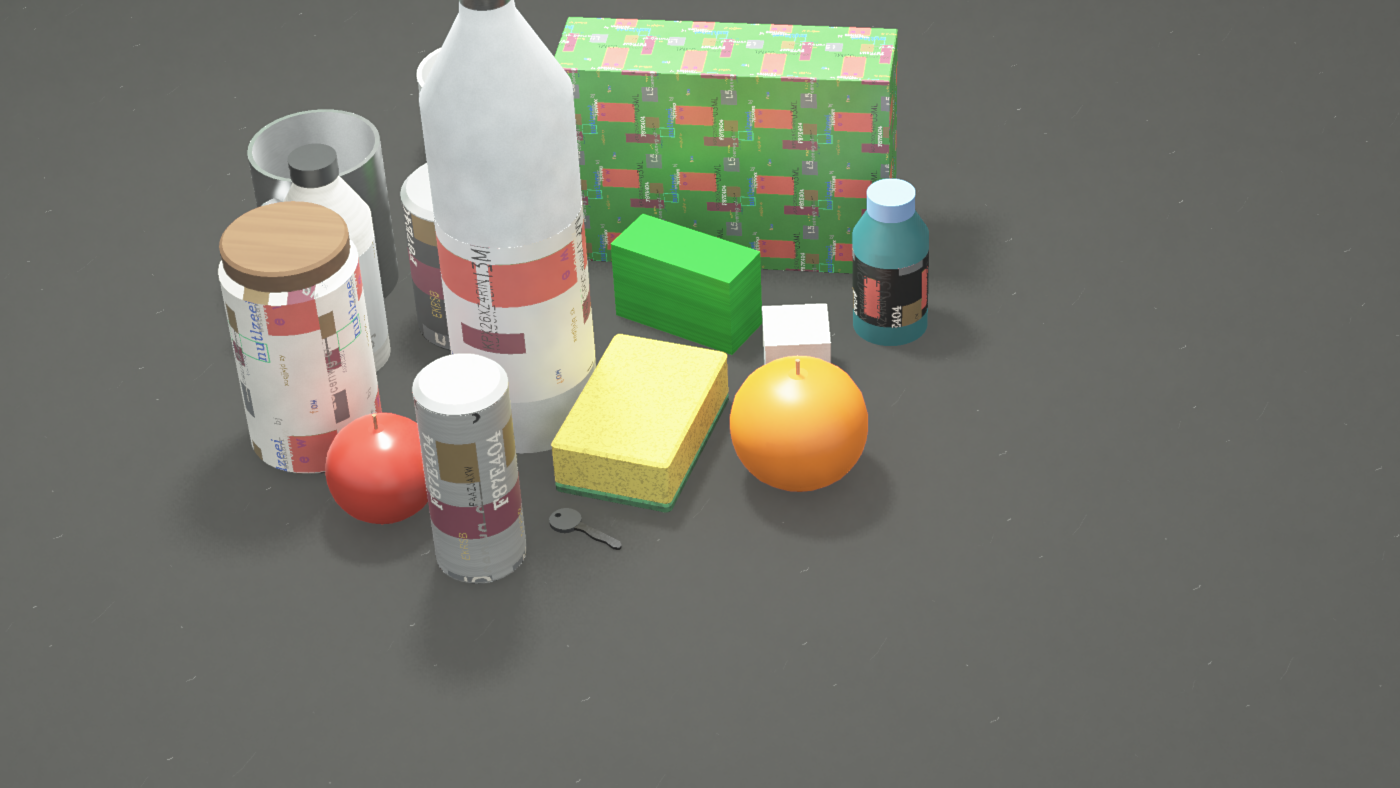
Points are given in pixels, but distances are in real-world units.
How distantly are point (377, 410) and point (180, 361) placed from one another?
0.168m

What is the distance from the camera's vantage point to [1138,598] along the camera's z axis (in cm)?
146.2

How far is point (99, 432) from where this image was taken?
1.617 meters

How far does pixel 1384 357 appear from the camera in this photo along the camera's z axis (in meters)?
1.623

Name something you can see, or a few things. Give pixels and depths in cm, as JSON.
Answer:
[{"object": "key", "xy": [574, 523], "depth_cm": 152.7}, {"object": "bottle", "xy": [890, 267], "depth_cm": 161.4}]

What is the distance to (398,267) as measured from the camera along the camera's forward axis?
68.60 inches

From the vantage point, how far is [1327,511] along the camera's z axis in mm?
1513

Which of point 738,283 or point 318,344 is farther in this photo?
point 738,283

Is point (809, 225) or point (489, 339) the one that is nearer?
point (489, 339)

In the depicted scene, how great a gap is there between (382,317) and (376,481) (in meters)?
0.177

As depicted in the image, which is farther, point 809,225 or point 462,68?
point 809,225

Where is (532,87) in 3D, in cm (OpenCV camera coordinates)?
(-9.4, -17.2, 144.2)

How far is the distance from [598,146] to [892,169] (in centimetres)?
19.4

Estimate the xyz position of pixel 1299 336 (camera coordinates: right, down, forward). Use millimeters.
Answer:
(383, -37, 1643)

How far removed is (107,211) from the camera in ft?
5.936

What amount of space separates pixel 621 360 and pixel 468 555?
7.19 inches

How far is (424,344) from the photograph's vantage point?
167.4 cm

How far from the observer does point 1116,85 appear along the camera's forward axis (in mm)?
1884
